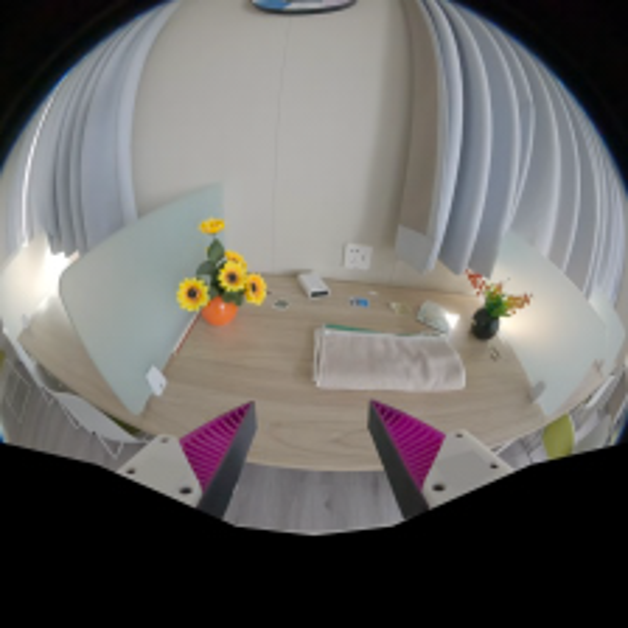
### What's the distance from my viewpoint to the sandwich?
I'd need a view that shows the sandwich, and this one doesn't.

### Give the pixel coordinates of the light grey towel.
388,357

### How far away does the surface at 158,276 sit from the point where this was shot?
~427 mm.

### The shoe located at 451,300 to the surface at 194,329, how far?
I can't spot any shoe.

